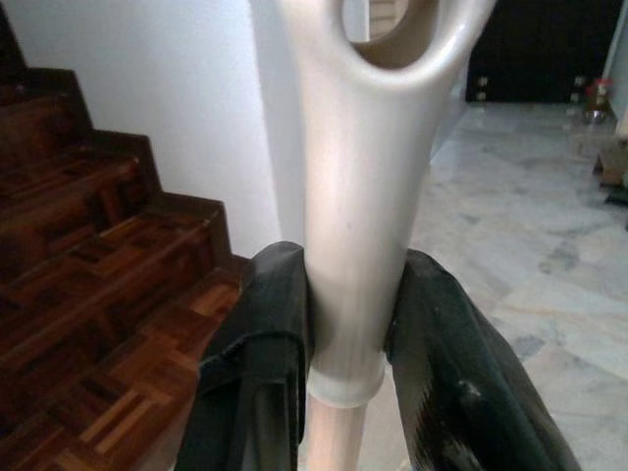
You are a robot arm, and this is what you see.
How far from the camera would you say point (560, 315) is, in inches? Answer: 41.9in
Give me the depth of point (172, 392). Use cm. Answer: 76.8cm
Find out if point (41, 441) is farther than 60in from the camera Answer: no
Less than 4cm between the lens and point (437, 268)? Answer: no
